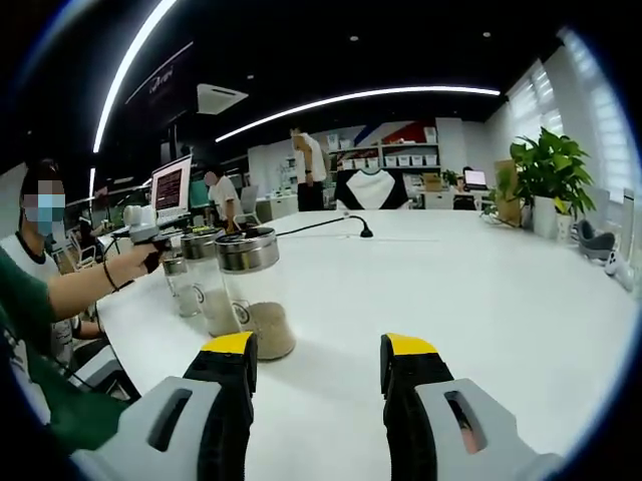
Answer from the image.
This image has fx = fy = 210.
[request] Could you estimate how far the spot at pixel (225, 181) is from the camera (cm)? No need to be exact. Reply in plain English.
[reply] The spot at pixel (225, 181) sits 214 cm from the camera.
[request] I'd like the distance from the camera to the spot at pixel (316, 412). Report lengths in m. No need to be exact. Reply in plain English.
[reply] From the lens, the spot at pixel (316, 412) is about 0.12 m away.
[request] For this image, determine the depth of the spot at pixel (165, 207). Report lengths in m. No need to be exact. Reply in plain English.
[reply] From where the picture was taken, the spot at pixel (165, 207) is about 0.75 m away.
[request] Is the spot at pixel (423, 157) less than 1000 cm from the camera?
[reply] Yes.
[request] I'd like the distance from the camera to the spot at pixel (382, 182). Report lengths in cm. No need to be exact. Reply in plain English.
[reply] Looking through the camera, the spot at pixel (382, 182) is about 131 cm away.
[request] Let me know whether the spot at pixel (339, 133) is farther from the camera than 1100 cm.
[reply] No.
